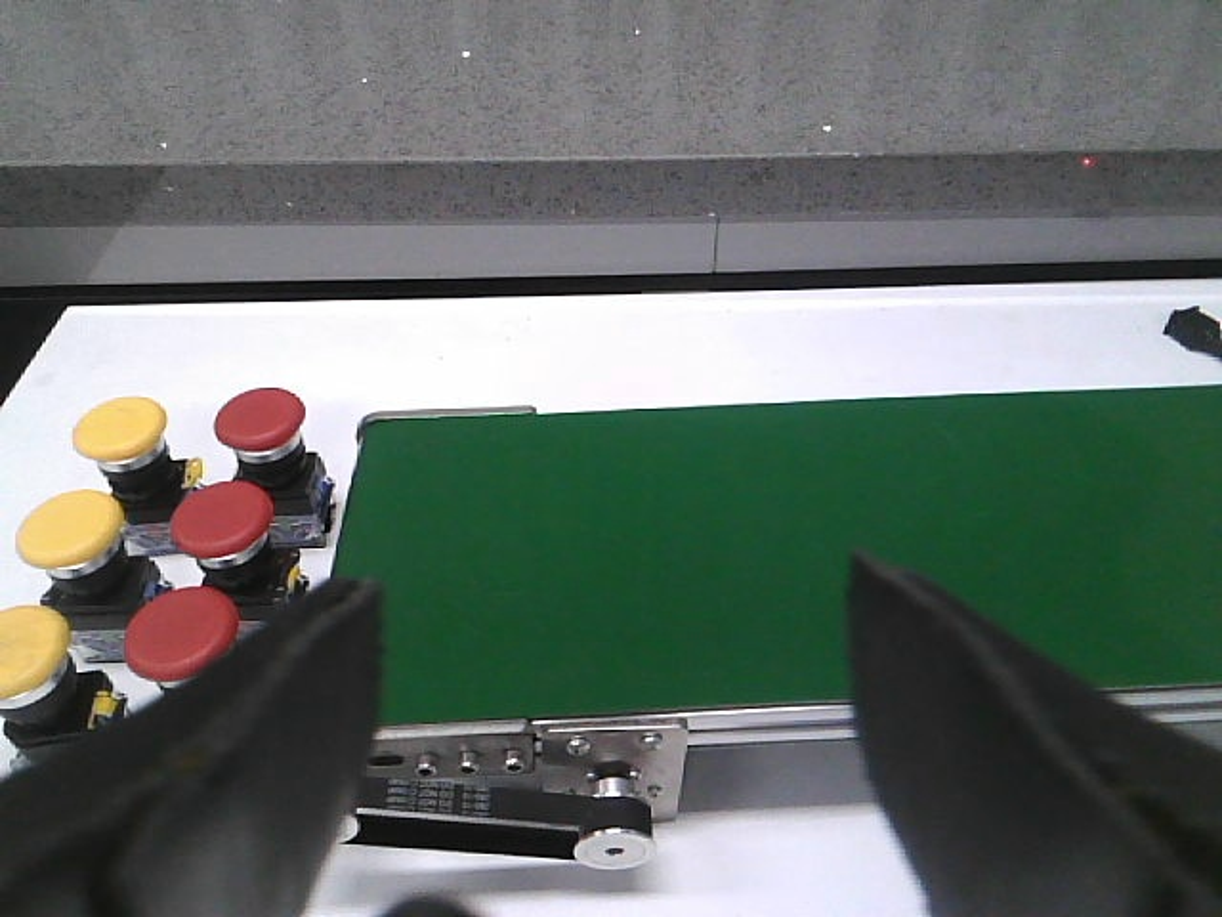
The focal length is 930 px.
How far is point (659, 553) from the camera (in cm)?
36.0
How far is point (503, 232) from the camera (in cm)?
57.5
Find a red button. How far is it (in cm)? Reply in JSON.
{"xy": [184, 629], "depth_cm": 33.2}
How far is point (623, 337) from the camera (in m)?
0.569
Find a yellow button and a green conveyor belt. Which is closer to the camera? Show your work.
Yellow button: at (121, 428), depth ≈ 41.1 cm
Green conveyor belt: at (625, 562), depth ≈ 35.7 cm
Comparison: 35.7 < 41.1
Closer: green conveyor belt
